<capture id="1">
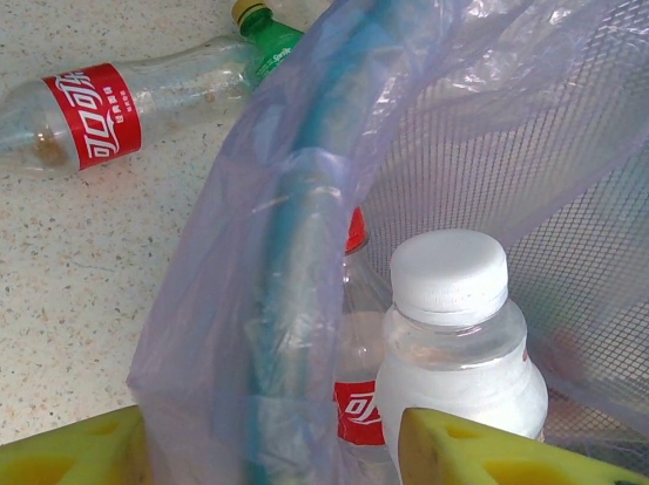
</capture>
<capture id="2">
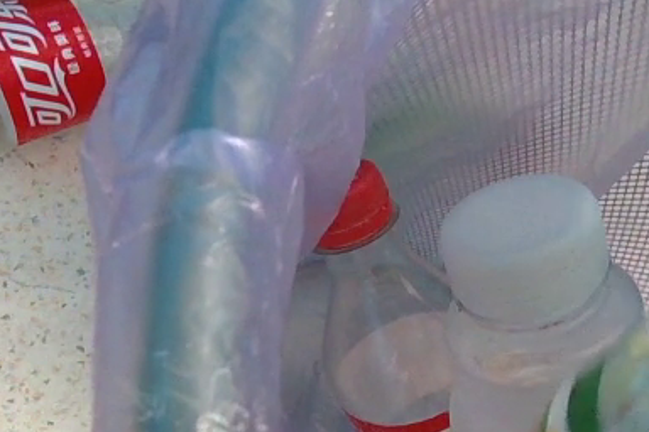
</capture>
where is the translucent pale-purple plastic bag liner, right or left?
Left.

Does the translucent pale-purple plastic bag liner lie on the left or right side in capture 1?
Right.

